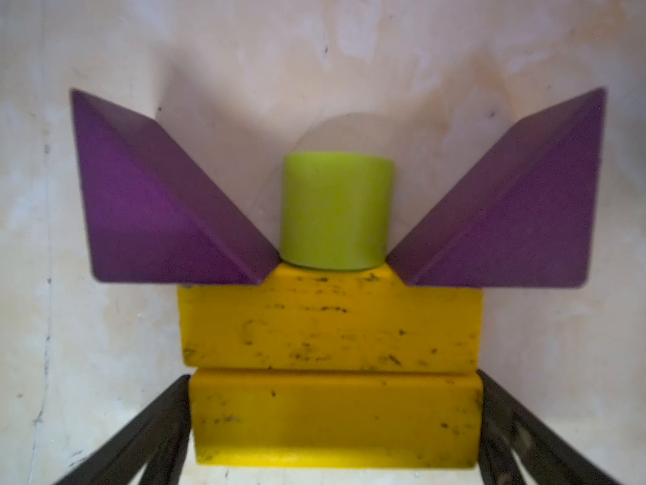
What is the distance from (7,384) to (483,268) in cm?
16.9

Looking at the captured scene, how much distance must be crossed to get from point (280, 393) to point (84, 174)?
0.241 ft

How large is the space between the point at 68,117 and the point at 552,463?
16.6cm

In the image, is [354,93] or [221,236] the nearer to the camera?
[221,236]

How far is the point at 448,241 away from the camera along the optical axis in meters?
0.063

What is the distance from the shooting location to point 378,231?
0.077 metres

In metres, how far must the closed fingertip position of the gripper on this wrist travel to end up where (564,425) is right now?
0.089

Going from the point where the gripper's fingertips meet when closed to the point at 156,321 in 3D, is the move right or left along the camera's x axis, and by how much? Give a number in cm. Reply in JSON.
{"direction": "left", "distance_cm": 6.1}

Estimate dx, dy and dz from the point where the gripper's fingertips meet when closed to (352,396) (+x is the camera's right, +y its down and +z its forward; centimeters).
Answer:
(0.8, -0.8, -1.5)

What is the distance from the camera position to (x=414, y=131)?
3.47 inches

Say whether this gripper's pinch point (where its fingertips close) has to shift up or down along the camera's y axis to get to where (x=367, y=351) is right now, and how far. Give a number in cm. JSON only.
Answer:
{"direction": "up", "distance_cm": 2.0}

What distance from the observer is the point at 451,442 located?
0.081m

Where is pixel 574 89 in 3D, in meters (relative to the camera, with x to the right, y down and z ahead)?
(0.080, -0.045, 0.085)

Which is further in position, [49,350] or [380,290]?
[49,350]

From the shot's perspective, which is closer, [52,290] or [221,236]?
[221,236]

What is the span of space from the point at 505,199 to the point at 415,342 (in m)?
0.042

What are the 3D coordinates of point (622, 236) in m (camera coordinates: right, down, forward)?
(0.100, -0.002, 0.091)

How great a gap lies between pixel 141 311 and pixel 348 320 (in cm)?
7.6

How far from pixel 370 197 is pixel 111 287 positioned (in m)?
0.096

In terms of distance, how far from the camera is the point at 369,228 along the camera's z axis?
0.075 metres

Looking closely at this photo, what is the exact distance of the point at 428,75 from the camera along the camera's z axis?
0.282 ft

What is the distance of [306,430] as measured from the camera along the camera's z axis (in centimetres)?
8.3

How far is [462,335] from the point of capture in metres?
0.078

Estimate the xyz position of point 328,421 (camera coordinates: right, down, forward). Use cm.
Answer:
(0.2, 5.0, 8.2)

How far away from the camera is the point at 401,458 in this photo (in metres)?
0.082
